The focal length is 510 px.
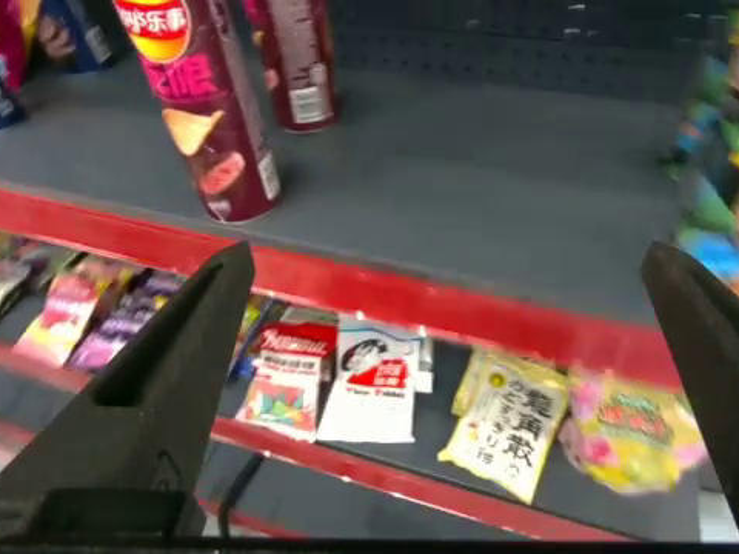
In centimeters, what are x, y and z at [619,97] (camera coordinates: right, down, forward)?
(26.0, -18.6, 50.8)

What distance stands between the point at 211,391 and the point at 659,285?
102 millimetres

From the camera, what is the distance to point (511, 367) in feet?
2.452

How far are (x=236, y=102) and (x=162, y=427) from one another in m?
0.298

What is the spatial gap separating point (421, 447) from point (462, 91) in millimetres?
472

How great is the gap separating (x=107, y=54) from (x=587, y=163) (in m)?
0.584

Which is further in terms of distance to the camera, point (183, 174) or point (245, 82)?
point (183, 174)

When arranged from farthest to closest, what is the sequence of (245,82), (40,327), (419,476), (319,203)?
1. (40,327)
2. (419,476)
3. (319,203)
4. (245,82)

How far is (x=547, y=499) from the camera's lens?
2.130ft

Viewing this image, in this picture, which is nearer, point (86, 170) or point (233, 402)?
point (86, 170)

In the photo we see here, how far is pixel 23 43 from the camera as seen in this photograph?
2.005ft

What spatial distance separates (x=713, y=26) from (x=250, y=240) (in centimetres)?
45.8

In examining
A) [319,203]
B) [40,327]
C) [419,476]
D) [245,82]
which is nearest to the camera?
[245,82]

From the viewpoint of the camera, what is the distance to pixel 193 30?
11.67 inches

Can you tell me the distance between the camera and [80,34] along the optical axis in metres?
0.614

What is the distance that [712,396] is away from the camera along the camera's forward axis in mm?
91

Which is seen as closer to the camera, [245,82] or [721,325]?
[721,325]

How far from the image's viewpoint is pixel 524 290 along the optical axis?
345mm

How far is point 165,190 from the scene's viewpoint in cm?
46.8

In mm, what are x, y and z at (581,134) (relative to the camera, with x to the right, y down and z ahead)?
(203, -136, 471)

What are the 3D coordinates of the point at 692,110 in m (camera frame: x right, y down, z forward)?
(0.243, -0.126, 0.363)

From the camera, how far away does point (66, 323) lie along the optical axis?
91.6 cm

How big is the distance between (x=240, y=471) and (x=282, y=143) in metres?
0.867
